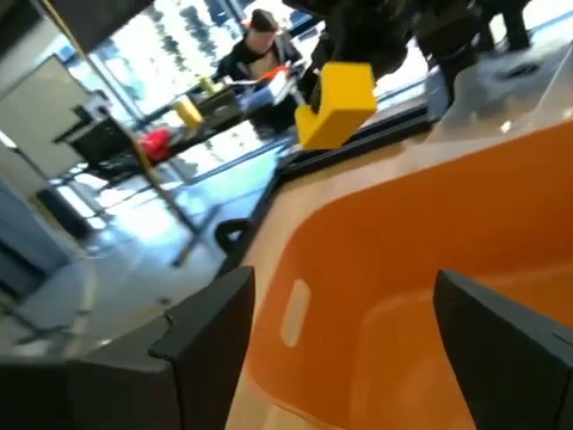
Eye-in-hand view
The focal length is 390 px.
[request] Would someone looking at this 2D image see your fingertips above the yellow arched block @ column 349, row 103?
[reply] No
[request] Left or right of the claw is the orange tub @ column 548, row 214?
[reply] Right
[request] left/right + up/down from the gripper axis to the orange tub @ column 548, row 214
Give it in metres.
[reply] 0.175 m right, 0.042 m down
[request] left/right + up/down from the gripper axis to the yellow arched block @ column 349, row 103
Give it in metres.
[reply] 0.018 m right, 0.039 m up
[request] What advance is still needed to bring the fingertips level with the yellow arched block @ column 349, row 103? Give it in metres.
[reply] 0.181 m
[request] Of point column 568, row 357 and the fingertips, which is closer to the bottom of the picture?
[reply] Point column 568, row 357
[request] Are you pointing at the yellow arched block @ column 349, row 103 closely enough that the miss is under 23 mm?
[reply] No
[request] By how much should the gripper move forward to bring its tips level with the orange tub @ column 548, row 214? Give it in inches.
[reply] 7.2 in
